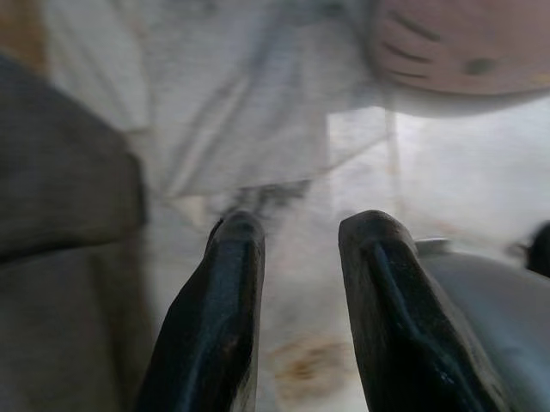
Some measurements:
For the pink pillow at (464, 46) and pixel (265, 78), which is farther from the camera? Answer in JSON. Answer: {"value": "pixel (265, 78)"}
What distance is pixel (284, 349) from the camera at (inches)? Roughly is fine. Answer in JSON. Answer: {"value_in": 25}
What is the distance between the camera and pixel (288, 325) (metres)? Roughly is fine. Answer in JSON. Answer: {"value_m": 0.64}
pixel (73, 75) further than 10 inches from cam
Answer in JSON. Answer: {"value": true}
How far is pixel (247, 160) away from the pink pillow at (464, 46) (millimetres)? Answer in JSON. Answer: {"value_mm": 376}
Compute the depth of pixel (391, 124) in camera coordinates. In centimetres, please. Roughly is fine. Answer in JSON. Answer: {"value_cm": 60}
